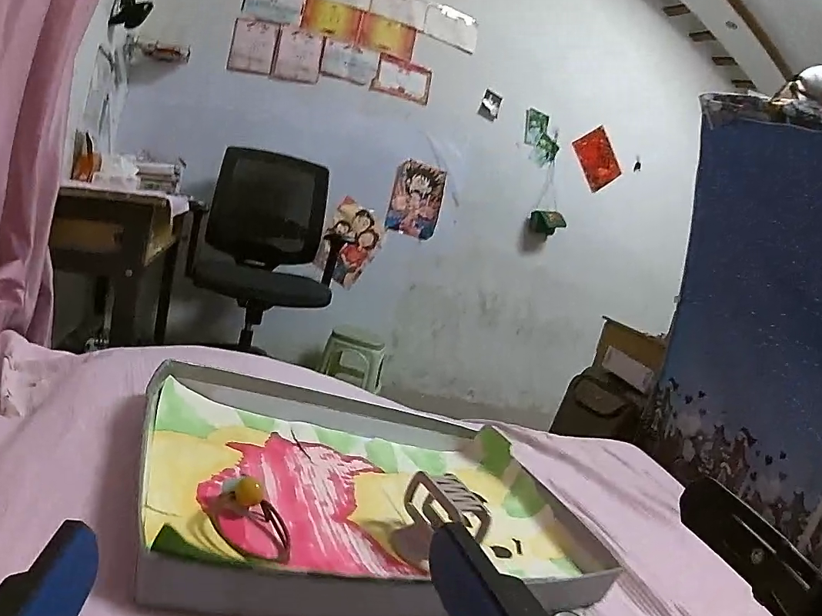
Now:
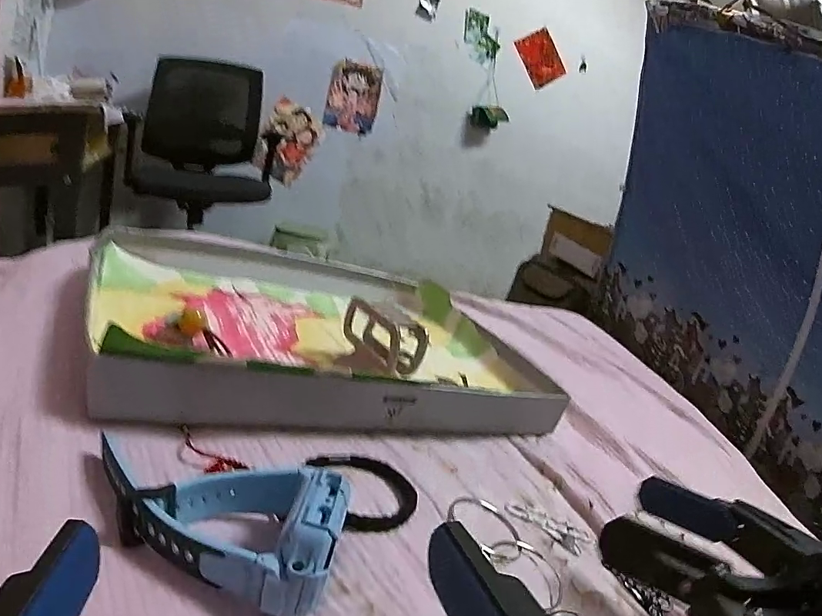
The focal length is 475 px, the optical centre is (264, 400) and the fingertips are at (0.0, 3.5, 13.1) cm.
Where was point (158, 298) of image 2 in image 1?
[215, 447]
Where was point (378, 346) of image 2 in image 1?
[436, 519]
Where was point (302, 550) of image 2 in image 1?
out of view
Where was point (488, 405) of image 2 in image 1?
[541, 593]
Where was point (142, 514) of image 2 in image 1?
out of view
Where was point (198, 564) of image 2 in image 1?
out of view
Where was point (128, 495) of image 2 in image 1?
out of view
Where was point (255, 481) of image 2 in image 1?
out of view
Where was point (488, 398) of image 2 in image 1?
[541, 582]
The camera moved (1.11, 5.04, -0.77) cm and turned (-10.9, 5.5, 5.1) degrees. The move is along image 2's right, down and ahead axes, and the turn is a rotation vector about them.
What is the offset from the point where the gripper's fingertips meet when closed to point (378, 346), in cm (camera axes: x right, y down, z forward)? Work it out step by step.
Match in image 1: (436, 519)
Lens distortion: too large to triangulate
Depth by eye ≈ 30.2 cm
Right of the camera ≈ 7.4 cm
Down from the camera ≈ -3.5 cm
From the fingertips = (right, down, depth) - fingertips = (7.4, -3.5, 30.2) - (0.0, 3.5, 13.1) = (7.4, -7.0, 17.1) cm
Is that point where the fingertips would close? no
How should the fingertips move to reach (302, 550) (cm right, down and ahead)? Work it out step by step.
Match in image 1: out of view, so can't triangulate
Depth by eye ≈ 13.0 cm
Right of the camera ≈ 1.1 cm
Down from the camera ≈ 4.3 cm
From the fingertips = (right, down, depth) - fingertips = (1.1, 4.3, 13.0) - (0.0, 3.5, 13.1) = (1.1, 0.8, -0.1) cm
Is that point where the fingertips would close? yes
